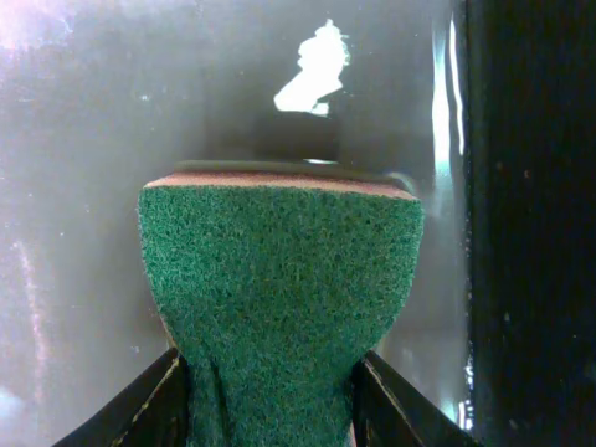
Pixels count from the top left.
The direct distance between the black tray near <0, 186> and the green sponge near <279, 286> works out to 7.8 cm.
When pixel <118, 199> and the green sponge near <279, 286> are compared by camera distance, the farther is pixel <118, 199>.
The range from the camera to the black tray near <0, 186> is 9.7 cm.
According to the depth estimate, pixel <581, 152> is 7.1 cm from the camera.
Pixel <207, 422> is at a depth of 8.5 cm.
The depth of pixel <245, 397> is 8.4 cm.
